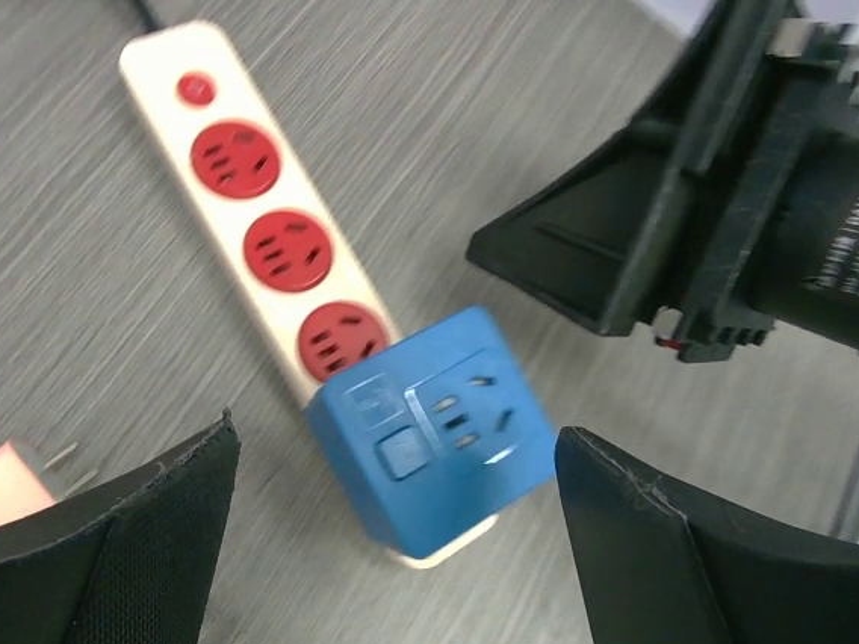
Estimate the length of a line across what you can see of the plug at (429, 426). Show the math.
Physical size ≈ 6.0 cm
Endpoints: (387, 349), (485, 526)
Apparent size = sqrt((485 - 387)^2 + (526 - 349)^2) = 202 px
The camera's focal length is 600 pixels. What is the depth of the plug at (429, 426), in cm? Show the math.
Distance from the camera = focal length * physical size / apparent size = 600 * 6.0 / 202 = 17.8 cm
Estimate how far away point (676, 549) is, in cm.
8.7
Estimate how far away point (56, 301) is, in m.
0.25
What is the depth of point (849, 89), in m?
0.16
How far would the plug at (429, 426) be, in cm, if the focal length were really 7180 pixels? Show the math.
Distance from the camera = focal length * physical size / apparent size = 7180 * 6.0 / 202 = 213.3 cm
